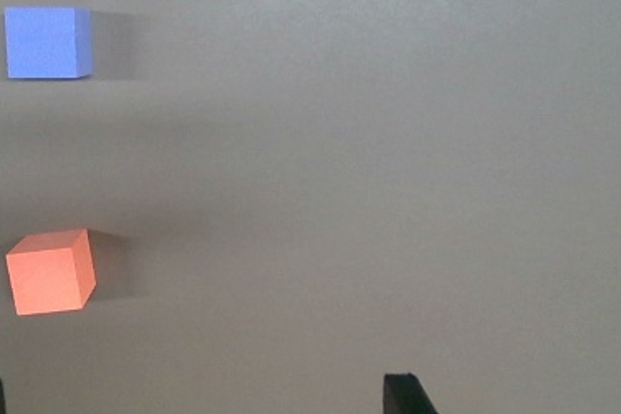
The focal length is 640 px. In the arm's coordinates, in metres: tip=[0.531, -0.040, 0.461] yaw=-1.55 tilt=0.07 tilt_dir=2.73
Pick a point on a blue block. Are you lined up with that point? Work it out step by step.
Blue block: at (47, 38)
Going straight down, the gripper lands at: (234, 131)
Offset right in the image ~ -0.159 m
Offset up in the image ~ 0.090 m
Image right, in the arm's axes = (cos(yaw), sin(yaw)) = (cos(-1.55), sin(-1.55)) = (0.021, -1.000)
Image up, in the arm's axes = (-sin(yaw), cos(yaw)) = (1.000, 0.021)
Move = offset right * image right + offset up * image up = -0.159 * (0.021, -1.000) + 0.090 * (1.000, 0.021) = (0.087, 0.161) m
Target = tip + move = (0.531, -0.040) + (0.087, 0.161) = (0.618, 0.121) m
Distance to move = sqrt(0.087**2 + 0.161**2) = 0.183 m
Lined up (within 0.02 m)? 0.183 >= 0.02, so no
